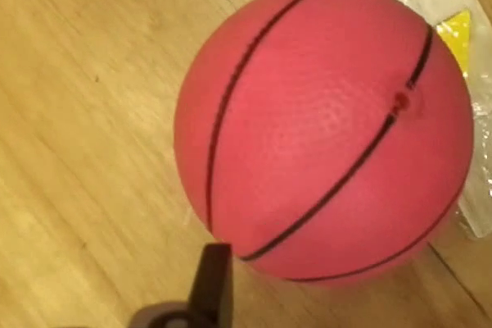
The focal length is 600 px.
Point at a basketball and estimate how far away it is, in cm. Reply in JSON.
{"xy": [324, 114], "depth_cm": 18.9}
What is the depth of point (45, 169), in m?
0.32
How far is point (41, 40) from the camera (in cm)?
31.5
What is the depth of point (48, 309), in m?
0.33
